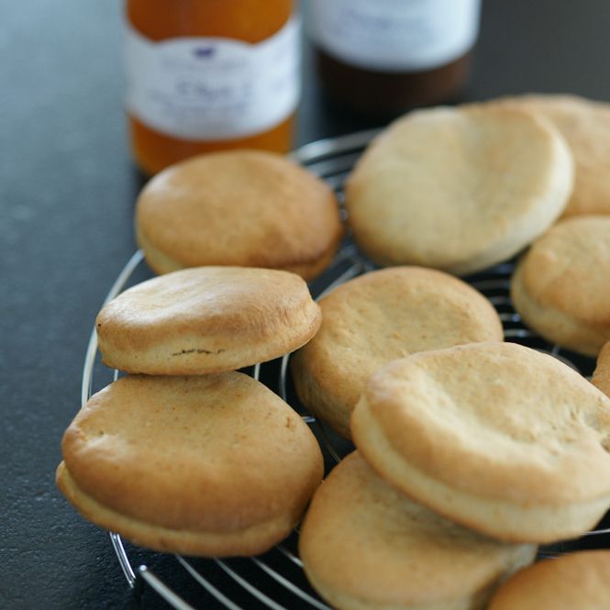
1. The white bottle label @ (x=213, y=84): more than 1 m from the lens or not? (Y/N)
N
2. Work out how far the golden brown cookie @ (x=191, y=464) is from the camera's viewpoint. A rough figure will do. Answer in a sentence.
The distance from the camera to the golden brown cookie @ (x=191, y=464) is 0.39 m.
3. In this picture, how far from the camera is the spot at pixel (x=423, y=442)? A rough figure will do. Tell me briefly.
The depth of the spot at pixel (x=423, y=442) is 0.37 m.
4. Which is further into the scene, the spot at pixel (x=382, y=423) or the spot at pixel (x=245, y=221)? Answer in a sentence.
Of the spot at pixel (x=382, y=423) and the spot at pixel (x=245, y=221), the more distant from the viewpoint is the spot at pixel (x=245, y=221).
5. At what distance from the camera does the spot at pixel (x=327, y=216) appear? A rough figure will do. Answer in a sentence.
From the look of it, the spot at pixel (x=327, y=216) is 0.49 m from the camera.
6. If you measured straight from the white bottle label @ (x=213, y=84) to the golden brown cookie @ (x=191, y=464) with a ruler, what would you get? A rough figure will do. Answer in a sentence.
The distance of the white bottle label @ (x=213, y=84) from the golden brown cookie @ (x=191, y=464) is about 0.18 m.
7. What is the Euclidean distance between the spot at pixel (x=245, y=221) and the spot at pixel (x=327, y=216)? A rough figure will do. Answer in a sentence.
Taking depth into account, the spot at pixel (x=245, y=221) and the spot at pixel (x=327, y=216) are 0.03 m apart.
